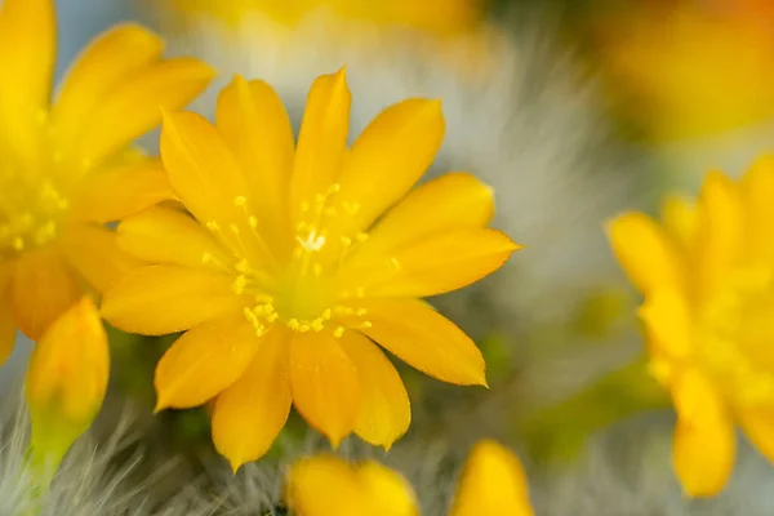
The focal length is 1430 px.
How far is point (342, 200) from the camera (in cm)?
11.5
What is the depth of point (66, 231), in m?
0.11
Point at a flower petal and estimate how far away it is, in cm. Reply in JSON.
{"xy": [435, 265], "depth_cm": 11.0}
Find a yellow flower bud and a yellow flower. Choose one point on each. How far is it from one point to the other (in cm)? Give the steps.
Yellow flower bud: at (66, 382), depth ≈ 10.2 cm
Yellow flower: at (303, 267), depth ≈ 11.3 cm
Difference across the image ≈ 1.8 cm
Depth difference = 11.3 - 10.2 = 1.1 cm
Total distance = sqrt(difference across the image^2 + depth difference^2) = sqrt(1.8^2 + 1.1^2) = 2.1 cm
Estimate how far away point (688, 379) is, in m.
0.12
